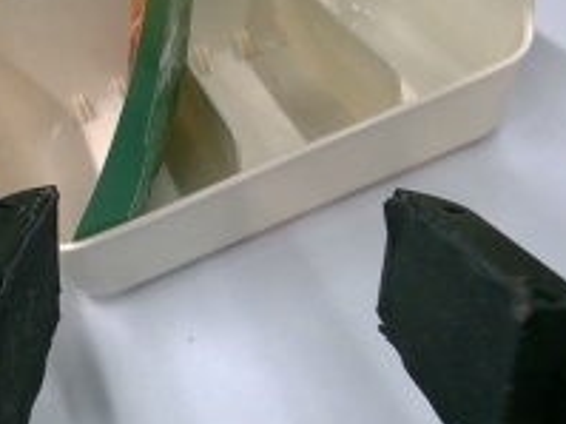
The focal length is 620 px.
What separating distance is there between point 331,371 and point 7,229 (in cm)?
17.7

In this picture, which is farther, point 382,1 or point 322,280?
point 382,1

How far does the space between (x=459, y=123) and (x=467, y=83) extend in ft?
0.081

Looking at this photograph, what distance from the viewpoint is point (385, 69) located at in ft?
0.851

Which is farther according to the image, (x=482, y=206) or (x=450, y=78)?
(x=450, y=78)

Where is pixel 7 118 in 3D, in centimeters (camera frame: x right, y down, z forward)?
(-13.7, -4.7, 28.7)

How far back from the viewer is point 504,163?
29.6 cm

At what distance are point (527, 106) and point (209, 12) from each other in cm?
16.8

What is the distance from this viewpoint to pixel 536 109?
0.317 m

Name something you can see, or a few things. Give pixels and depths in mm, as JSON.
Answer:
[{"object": "pouch", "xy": [152, 29], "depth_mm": 176}]

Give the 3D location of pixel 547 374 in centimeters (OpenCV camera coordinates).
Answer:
(3.0, 1.9, 8.0)

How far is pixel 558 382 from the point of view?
0.261ft

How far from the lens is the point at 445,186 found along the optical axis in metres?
0.290

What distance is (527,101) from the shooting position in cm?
32.2

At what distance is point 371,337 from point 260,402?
0.049 metres

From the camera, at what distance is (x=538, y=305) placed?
0.250 ft

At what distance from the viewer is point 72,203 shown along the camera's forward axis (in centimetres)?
30.3

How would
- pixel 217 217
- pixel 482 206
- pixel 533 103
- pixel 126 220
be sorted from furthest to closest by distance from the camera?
pixel 533 103 > pixel 482 206 > pixel 217 217 > pixel 126 220
